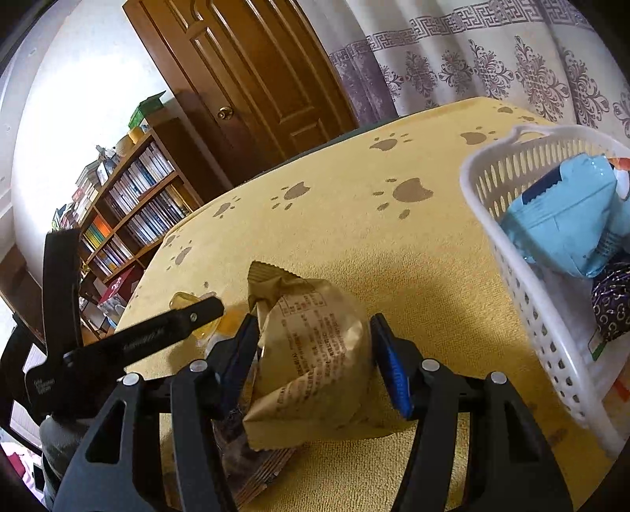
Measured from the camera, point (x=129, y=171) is 41 inches away.
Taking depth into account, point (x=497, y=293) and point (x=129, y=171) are 63 inches apart.
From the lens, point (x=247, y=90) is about 37 inches away.
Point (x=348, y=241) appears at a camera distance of 8 inches.
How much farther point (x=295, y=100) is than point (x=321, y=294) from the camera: 35 inches.
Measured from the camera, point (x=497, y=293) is 4 inches away.
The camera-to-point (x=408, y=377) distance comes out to 3 inches.
